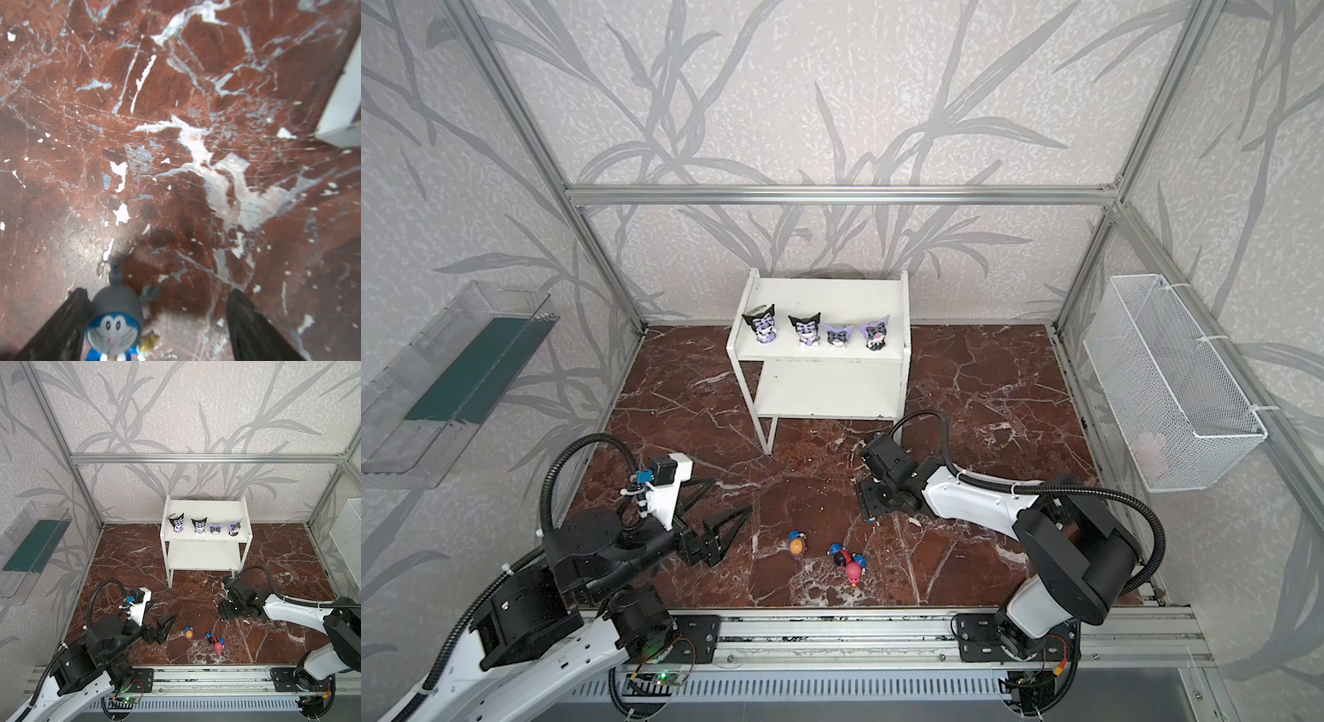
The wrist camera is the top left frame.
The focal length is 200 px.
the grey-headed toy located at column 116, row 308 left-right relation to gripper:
left
